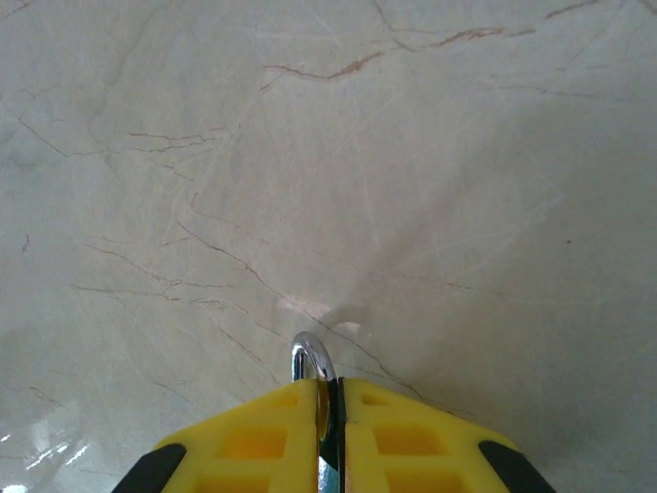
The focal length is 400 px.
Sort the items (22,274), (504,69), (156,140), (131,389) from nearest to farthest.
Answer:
(504,69) < (156,140) < (131,389) < (22,274)

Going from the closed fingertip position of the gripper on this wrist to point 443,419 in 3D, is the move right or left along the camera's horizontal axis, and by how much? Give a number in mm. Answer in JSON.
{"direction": "right", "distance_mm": 20}

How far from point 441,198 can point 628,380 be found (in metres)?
0.047

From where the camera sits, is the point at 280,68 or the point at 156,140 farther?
the point at 156,140

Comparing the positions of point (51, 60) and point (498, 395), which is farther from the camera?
point (51, 60)

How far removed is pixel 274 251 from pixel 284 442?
0.163ft

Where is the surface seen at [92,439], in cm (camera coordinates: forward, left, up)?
(17.2, 9.9, -8.2)

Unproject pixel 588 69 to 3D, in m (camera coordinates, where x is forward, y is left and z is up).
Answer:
(0.066, -0.044, 0.029)

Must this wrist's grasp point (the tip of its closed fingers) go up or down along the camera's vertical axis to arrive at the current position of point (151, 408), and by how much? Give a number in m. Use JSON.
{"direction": "down", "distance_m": 0.023}

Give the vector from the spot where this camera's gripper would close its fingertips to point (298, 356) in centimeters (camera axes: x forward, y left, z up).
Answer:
(1.3, 0.8, 0.7)

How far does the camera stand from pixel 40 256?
0.537 ft

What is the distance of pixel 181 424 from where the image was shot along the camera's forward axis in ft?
0.456

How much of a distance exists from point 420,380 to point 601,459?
0.036 m

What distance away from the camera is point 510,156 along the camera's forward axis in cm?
7.4

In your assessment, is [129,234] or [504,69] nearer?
[504,69]

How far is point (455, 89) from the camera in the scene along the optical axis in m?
0.076

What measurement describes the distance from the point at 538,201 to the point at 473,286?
0.066ft

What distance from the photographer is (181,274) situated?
0.406 feet

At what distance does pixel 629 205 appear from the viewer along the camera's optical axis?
67 mm

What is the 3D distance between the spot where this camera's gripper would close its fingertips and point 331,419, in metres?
0.004

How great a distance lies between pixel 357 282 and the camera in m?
0.095

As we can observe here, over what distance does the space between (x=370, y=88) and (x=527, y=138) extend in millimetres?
32

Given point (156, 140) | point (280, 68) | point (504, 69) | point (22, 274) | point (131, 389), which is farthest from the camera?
point (22, 274)

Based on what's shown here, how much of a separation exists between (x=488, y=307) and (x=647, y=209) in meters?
0.031

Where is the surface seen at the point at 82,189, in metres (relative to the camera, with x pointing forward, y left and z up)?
(0.140, 0.084, 0.020)

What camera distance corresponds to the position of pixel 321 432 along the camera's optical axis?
3.59 inches

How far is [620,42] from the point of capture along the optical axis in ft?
0.208
